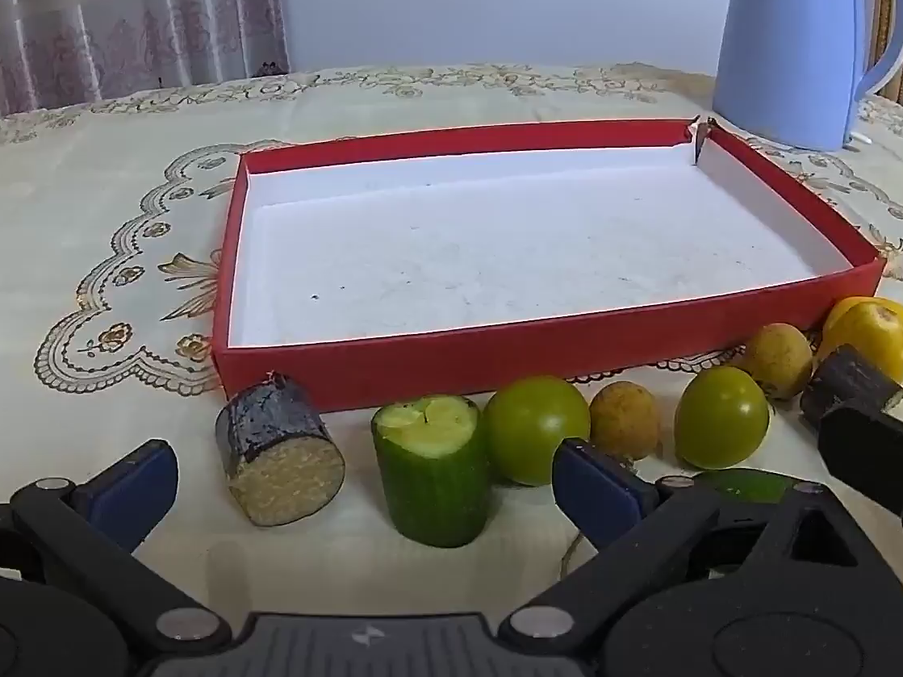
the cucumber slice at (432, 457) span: 5 cm
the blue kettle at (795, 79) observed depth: 42 cm
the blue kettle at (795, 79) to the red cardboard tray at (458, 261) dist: 41 cm
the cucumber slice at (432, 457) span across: 3 cm
